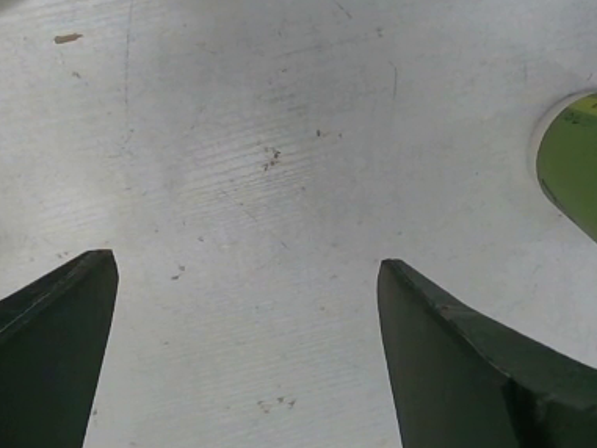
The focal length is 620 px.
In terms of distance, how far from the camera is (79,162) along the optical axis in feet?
0.970

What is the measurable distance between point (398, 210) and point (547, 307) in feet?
0.380

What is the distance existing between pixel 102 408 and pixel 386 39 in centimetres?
25.4

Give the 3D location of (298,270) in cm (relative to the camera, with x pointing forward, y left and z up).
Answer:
(33.7, 0.0, -2.5)

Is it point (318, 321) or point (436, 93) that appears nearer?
point (436, 93)

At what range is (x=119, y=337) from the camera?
33.5 centimetres

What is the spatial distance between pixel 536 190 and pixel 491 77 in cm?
7.0

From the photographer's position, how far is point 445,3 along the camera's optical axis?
0.296 m

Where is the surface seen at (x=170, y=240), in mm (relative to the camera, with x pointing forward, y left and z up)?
(319, 67, -8)

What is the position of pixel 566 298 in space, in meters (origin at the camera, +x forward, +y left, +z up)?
(0.372, -0.157, -0.043)

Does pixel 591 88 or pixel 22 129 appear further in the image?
pixel 591 88

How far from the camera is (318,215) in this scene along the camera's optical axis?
327 millimetres

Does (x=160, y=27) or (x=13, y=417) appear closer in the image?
(x=13, y=417)

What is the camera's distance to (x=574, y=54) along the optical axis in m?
0.316

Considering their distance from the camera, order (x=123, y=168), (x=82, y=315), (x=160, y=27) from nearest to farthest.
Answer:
(x=82, y=315)
(x=160, y=27)
(x=123, y=168)

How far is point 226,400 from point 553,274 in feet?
0.667

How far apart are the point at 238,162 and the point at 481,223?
0.138m

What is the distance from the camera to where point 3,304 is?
105 millimetres

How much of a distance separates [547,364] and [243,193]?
0.787ft

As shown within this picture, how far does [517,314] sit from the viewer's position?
1.216ft

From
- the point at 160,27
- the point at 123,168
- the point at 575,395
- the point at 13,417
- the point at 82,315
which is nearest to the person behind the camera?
the point at 575,395

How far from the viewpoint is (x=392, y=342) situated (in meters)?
0.136

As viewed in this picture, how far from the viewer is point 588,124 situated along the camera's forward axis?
0.284 metres
